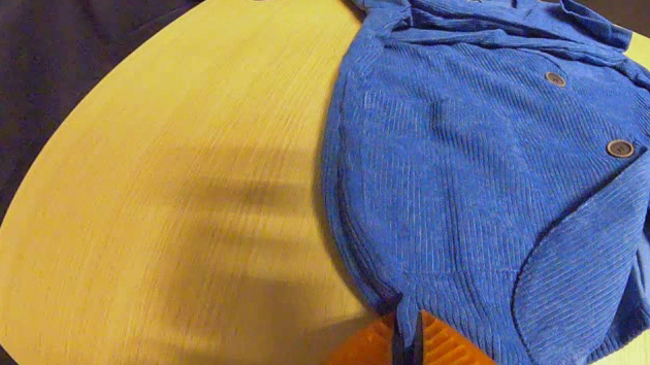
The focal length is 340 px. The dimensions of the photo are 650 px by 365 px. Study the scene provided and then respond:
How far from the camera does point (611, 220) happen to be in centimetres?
13.3

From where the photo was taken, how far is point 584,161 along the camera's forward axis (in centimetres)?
17.3

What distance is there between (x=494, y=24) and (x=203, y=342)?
0.400 m

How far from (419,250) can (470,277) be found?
0.103ft

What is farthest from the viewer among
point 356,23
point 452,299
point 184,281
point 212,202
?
point 356,23

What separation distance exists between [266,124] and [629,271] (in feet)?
0.870

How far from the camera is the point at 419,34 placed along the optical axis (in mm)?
295

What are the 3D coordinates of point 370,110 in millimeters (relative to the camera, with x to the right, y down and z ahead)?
(32, -60, 235)

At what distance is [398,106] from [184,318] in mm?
215

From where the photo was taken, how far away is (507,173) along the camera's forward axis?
178 mm

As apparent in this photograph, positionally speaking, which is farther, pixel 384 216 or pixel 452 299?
pixel 384 216

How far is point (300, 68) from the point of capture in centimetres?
29.1

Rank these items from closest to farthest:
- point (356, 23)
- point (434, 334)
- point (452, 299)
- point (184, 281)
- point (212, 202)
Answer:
point (434, 334)
point (452, 299)
point (184, 281)
point (212, 202)
point (356, 23)

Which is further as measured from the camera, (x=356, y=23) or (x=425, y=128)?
(x=356, y=23)

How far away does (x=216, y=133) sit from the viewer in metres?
0.248

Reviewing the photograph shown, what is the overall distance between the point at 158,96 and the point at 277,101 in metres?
0.148

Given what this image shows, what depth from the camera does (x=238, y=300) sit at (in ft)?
0.528

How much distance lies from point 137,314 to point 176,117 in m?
0.189

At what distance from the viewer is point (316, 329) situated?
146 millimetres

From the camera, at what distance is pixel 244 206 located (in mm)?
199

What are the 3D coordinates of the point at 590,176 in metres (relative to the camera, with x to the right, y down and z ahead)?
(0.169, -0.007, 0.162)

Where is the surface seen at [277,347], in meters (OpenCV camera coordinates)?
(-0.028, 0.090, 0.143)
